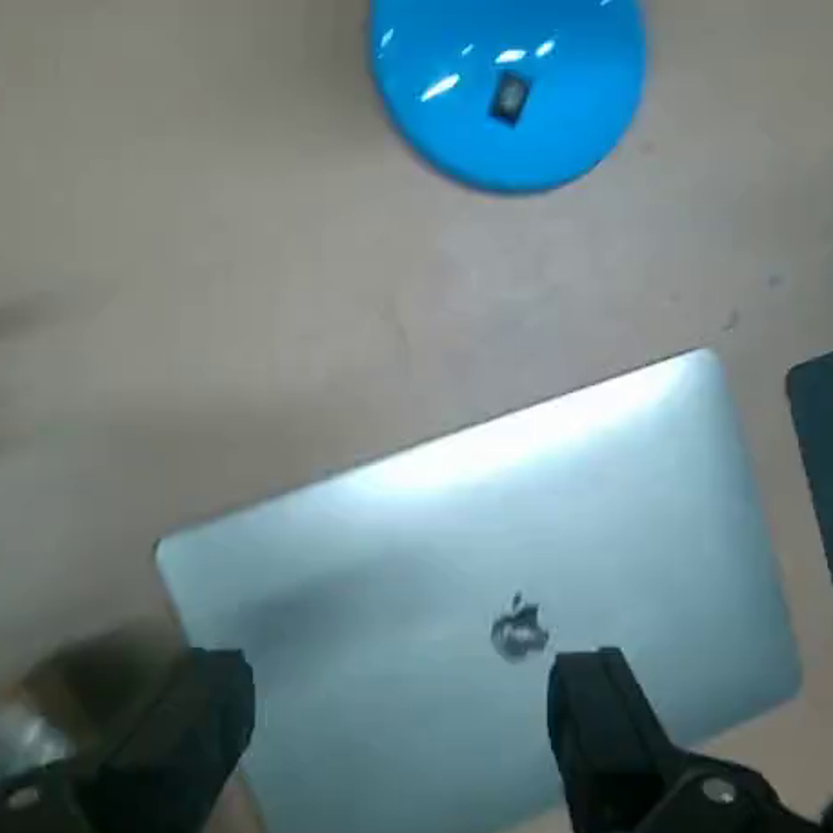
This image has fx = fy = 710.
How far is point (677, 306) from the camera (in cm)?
37.9
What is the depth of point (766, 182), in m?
0.384
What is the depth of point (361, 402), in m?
0.350
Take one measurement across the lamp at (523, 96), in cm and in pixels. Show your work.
True size ≈ 13.0 cm
Endpoints: (382, 96), (639, 96)
Size in pixels = 639 - 382 = 257 px
